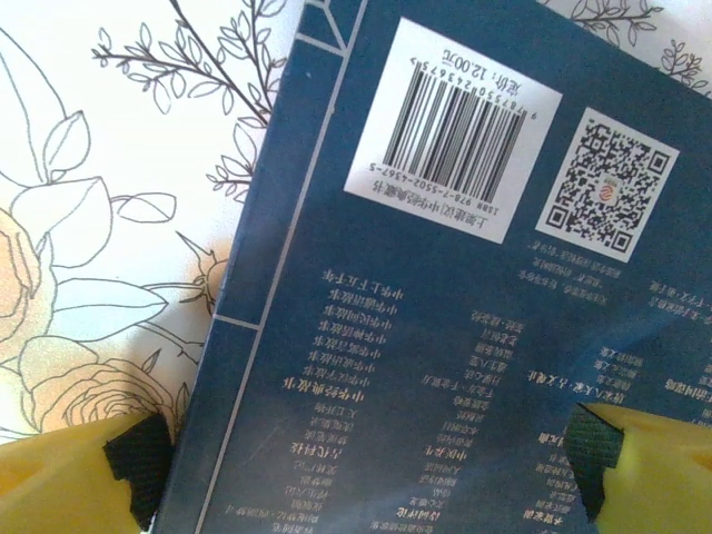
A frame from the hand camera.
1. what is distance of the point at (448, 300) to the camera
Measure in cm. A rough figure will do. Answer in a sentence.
The point at (448, 300) has a depth from the camera of 9 centimeters.
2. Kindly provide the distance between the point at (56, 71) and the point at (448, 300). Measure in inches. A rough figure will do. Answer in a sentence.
The segment joining the point at (56, 71) and the point at (448, 300) has a length of 3 inches.
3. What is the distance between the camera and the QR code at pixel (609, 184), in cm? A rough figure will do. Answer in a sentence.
Relative to the camera, the QR code at pixel (609, 184) sits at a depth of 9 centimeters.
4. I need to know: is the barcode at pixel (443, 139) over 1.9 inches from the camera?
yes
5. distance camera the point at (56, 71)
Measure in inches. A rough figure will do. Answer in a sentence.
The estimated depth of the point at (56, 71) from the camera is 3 inches.
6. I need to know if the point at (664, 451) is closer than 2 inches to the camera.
no
